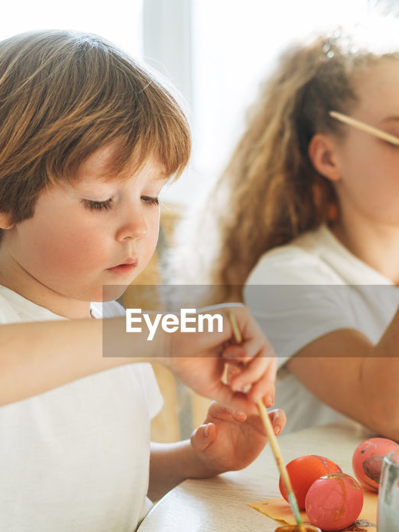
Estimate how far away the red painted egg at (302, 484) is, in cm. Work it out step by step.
Opposite edges: (286, 500), (328, 459)
True size ≈ 5.6 cm
Size in the image = √((328 − 286)² + (500 − 459)²) = 59 px
Focal length ≈ 920 px
Distance from the camera = focal length × true size ÷ size in the image = 920 × 5.6 ÷ 59 = 87.3 cm
